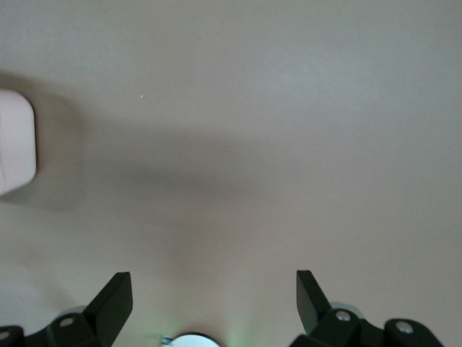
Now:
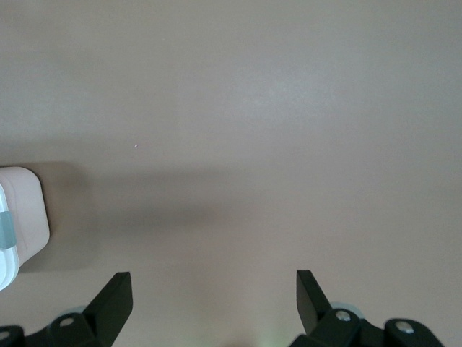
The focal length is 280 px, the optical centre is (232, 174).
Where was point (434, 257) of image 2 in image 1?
[437, 292]
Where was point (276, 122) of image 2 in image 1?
[302, 104]
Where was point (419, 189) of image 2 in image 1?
[443, 216]
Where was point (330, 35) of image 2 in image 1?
[393, 13]
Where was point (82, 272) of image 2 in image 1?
[64, 216]
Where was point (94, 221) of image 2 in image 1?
[84, 167]
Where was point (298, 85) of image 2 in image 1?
[339, 67]
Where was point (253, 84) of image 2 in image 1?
[287, 55]
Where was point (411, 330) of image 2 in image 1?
on the gripper
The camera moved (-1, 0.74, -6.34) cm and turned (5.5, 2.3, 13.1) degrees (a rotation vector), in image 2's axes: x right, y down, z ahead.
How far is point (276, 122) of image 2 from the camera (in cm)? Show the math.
Same point in image 1: (302, 104)
Lens distortion: small
Corrected for the turn = (302, 104) rotated by (-5.5, -2.3, -13.1) degrees = (275, 120)
Disparity in y = 120 − 122 = -2 px, too small to triangulate
Estimated depth ≈ 58.8 cm
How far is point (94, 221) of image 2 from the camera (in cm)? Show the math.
Same point in image 1: (84, 167)
Lens distortion: small
Corrected for the turn = (84, 167) rotated by (-5.5, -2.3, -13.1) degrees = (74, 230)
Disparity in x = 74 − 94 = -20 px
Pixels from centre = 74 − 232 = -158 px
Depth = (focal length × move right − pixels from centre × move ahead) ÷ disparity = (280 × (-1) − (-158) × (-6.34)) ÷ (-20) = (-280 − 1001.72) ÷ (-20) = -1281.72 ÷ (-20) = 64.1 cm
